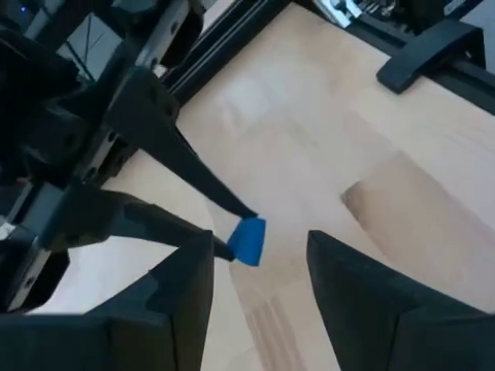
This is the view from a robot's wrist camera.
The distance from the fingertips to the tiny blue eraser is 2.7 cm.
